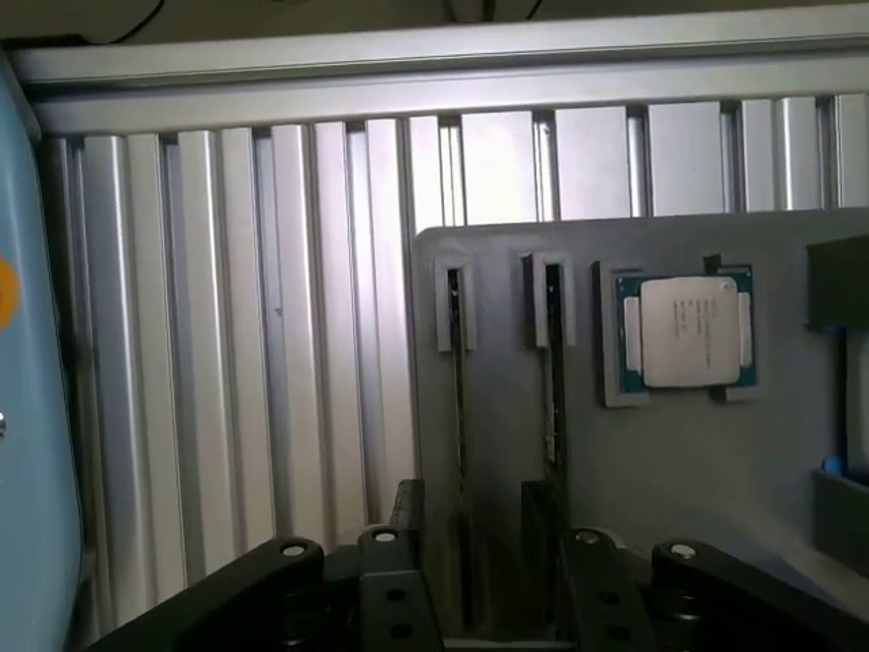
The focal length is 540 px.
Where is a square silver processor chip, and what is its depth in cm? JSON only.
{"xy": [689, 313], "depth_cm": 20.4}
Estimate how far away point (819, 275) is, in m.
0.209
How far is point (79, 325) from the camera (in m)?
0.224
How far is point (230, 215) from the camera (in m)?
0.223
